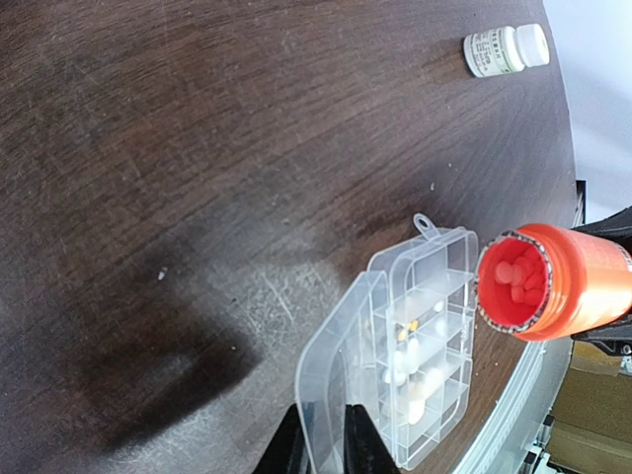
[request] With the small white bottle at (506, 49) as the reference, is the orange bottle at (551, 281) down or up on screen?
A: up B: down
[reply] B: down
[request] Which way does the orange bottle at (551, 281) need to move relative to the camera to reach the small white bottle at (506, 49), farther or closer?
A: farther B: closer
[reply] A: farther
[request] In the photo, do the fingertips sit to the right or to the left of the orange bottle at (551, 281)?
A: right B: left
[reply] B: left
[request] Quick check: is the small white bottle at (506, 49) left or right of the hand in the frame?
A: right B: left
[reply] A: right
